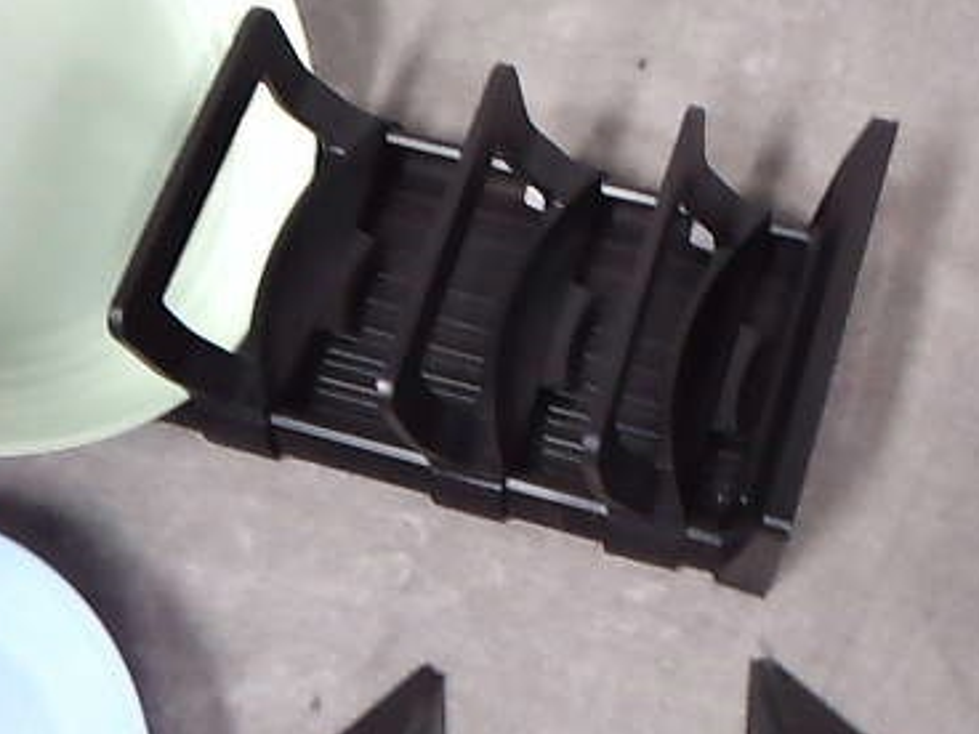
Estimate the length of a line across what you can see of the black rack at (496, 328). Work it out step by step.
Real size: about 18.3 cm
Edges: (166, 184), (832, 360)
Size in the image = sqrt((832 - 166)^2 + (360 - 184)^2) = 689 px
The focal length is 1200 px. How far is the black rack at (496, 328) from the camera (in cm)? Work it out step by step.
Distance from the camera = focal length * real size / size in the image = 1200 * 18.3 / 689 = 31.9 cm
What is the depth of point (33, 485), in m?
0.380
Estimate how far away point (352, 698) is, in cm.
35.4
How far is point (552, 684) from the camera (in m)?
0.352
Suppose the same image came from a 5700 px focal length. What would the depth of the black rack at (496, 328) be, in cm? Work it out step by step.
Distance from the camera = focal length * real size / size in the image = 5700 * 18.3 / 689 = 151.4 cm
